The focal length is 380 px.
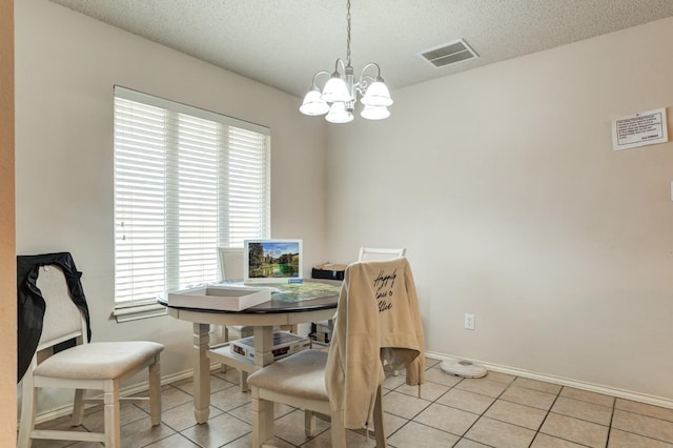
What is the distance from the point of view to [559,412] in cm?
232

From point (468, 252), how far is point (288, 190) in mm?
1748

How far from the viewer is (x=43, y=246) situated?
2186 millimetres

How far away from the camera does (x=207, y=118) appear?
3027 mm

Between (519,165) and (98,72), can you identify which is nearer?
(98,72)

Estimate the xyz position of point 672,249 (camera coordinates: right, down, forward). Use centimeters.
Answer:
(211, 16, 240)

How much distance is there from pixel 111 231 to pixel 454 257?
102 inches

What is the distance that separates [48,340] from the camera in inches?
76.9

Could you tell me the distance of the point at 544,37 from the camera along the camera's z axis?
8.67 feet

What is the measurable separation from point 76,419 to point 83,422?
0.21 ft

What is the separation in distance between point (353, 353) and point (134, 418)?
166 centimetres

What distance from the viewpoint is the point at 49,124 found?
223 centimetres

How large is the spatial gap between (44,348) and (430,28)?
291 cm

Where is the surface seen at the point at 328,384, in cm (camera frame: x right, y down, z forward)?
(-3, 59, 141)

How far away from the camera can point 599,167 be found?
2.63 m

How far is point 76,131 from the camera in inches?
91.7

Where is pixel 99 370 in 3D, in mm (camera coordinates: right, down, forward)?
(-1071, 663, 1724)

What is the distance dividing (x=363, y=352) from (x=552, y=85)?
8.33 ft

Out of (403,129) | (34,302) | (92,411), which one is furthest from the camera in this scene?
(403,129)

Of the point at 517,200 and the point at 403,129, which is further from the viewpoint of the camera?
the point at 403,129

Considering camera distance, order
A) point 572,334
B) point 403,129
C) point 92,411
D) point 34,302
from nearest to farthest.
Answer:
point 34,302 < point 92,411 < point 572,334 < point 403,129

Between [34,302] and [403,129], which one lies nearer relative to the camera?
[34,302]

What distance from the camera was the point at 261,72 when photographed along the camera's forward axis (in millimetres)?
3225
